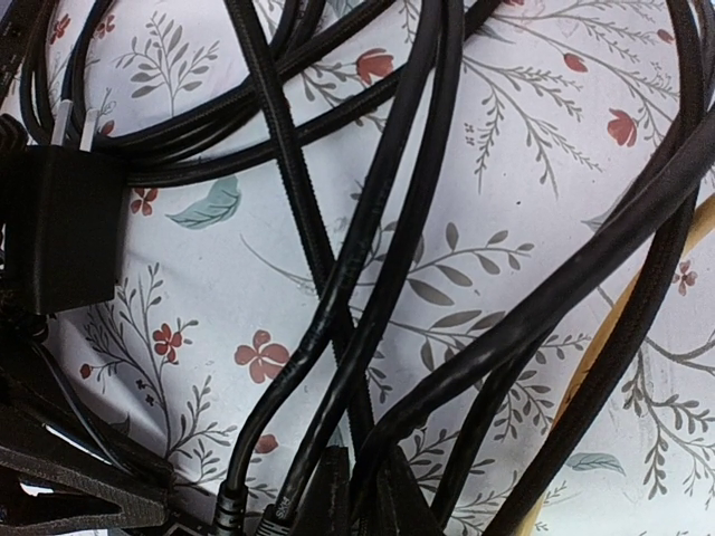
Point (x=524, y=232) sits 97 millimetres from the camera.
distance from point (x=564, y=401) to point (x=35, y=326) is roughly 176 millimetres
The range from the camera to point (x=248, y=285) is 110 millimetres.
